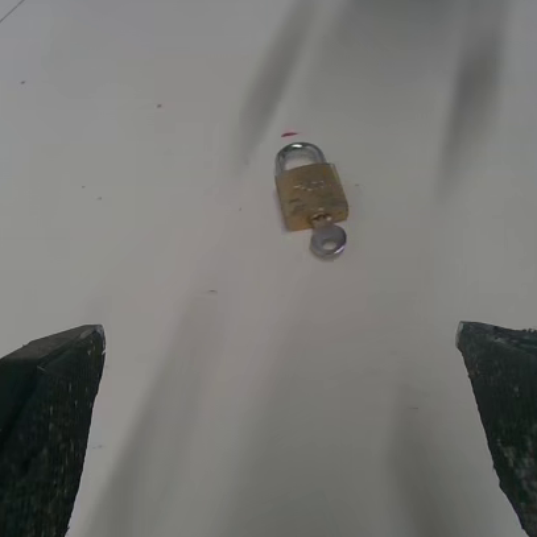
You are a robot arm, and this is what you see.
Query: I'm curious how wide the tiny silvery key seen at (329, 243) is. Report lengths in cm.
Result: 1.3cm
